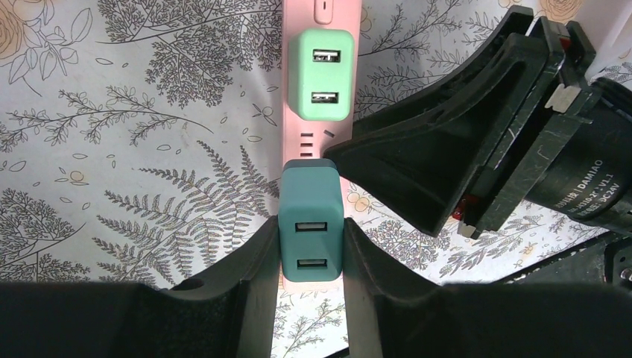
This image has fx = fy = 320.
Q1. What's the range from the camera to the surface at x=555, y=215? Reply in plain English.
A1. Somewhere near 29.9 cm.

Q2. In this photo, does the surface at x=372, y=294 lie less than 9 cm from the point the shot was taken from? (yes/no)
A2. Yes.

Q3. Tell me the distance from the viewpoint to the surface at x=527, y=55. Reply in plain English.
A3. 11.0 cm or so.

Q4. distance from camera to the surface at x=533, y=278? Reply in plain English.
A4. Close to 32.1 cm.

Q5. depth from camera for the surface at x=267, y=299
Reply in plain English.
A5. Depth: 8.6 cm.

